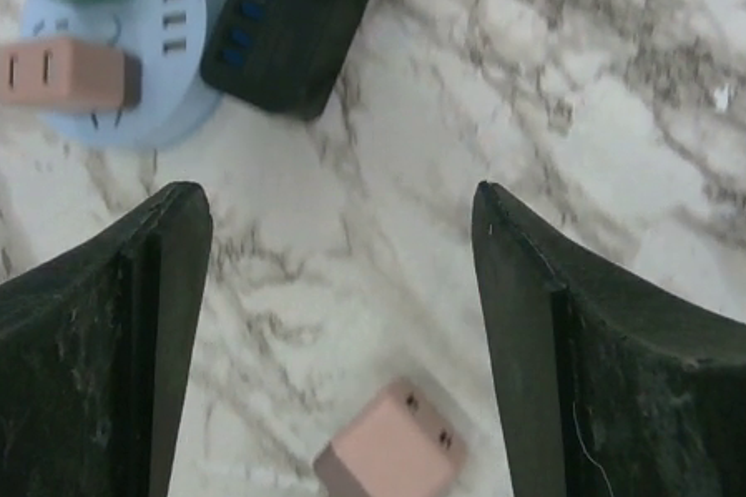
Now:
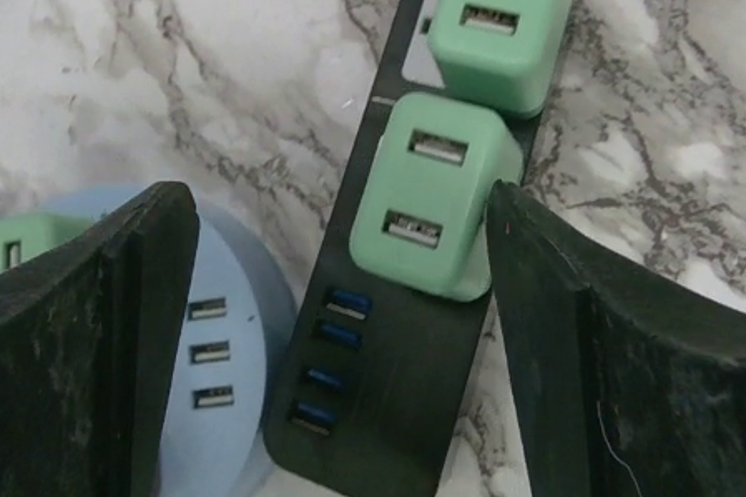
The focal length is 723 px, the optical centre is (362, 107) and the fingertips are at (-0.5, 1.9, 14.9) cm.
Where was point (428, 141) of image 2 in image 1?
out of view
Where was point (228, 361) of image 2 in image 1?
[184, 23]
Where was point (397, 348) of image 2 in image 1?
[284, 20]
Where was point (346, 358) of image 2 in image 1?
[254, 26]
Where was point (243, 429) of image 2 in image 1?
[191, 66]
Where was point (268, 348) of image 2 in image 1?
[208, 12]
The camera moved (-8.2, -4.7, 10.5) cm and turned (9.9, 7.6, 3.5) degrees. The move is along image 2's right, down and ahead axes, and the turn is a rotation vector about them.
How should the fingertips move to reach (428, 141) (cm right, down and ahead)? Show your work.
In image 1: out of view, so can't triangulate
Depth by eye ≈ 15.5 cm
Right of the camera = (x - centre x) * depth / focal length = (428 - 362) * 15.5 / 723 = 1.4 cm
Down from the camera = (y - centre y) * depth / focal length = (141 - 107) * 15.5 / 723 = 0.7 cm
From the fingertips = (right, down, depth) - fingertips = (1.4, 0.7, 15.5) - (-0.5, 1.9, 14.9) = (1.9, -1.2, 0.6) cm
Would closing now pinch that exact spot? maybe
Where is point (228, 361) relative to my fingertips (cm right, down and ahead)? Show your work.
In image 1: (184, 23)
Lens distortion: small
Corrected for the turn = (184, 23) rotated by (-9.9, -7.6, -3.5) degrees = (78, 162)
Parallax in y = 162 - 361 = -199 px
Pixels from centre = 162 - 107 = 55 px
Depth = (focal length * move down - pixels from centre * move ahead) / parallax = (723 * (-4.7) - 55 * 10.5) / (-199) = (-3398.1 - 577.5) / (-199) = -3975.6 / (-199) = 20.0 cm
Right of the camera = (x - centre x) * depth / focal length = (228 - 362) * 20.0 / 723 = -3.7 cm
Down from the camera = (y - centre y) * depth / focal length = (361 - 107) * 20.0 / 723 = 7.0 cm
From the fingertips = (right, down, depth) - fingertips = (-3.7, 7.0, 20.0) - (-0.5, 1.9, 14.9) = (-3.2, 5.1, 5.1) cm
Would closing now pinch that exact spot? no
